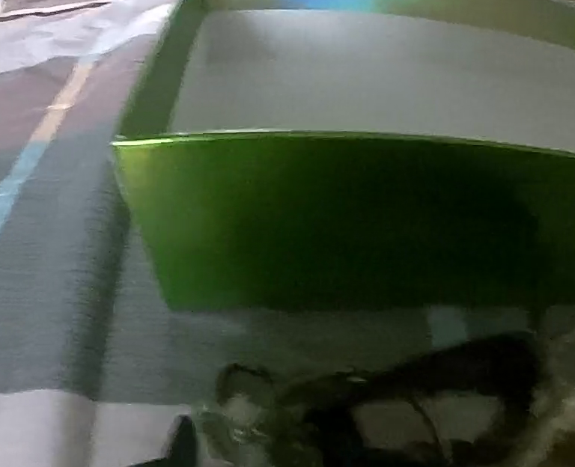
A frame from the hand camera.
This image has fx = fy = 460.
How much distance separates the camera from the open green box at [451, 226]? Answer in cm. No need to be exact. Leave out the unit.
13
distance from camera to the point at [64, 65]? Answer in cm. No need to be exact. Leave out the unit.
32
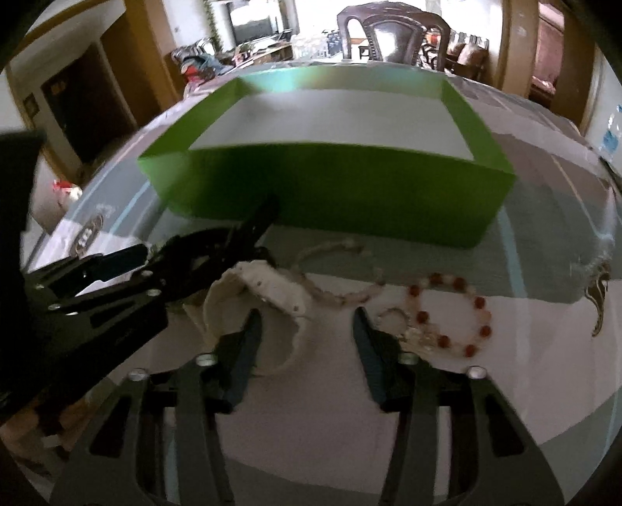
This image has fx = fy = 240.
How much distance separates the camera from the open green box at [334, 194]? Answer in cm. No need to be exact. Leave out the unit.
14
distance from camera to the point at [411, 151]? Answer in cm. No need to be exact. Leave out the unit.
10
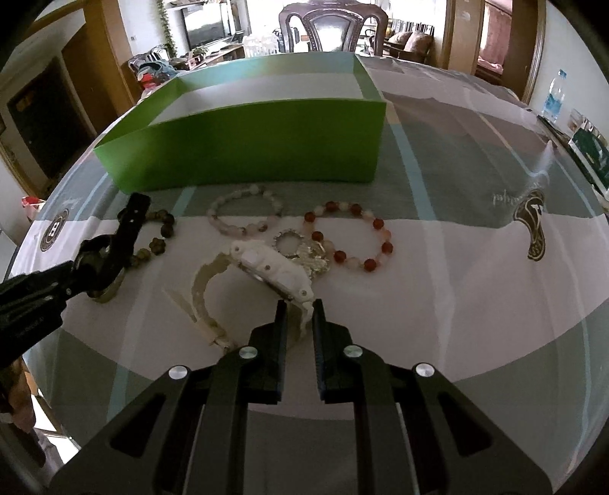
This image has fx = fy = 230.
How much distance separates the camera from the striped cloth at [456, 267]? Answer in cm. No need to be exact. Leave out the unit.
14
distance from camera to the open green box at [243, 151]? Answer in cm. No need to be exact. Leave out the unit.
17
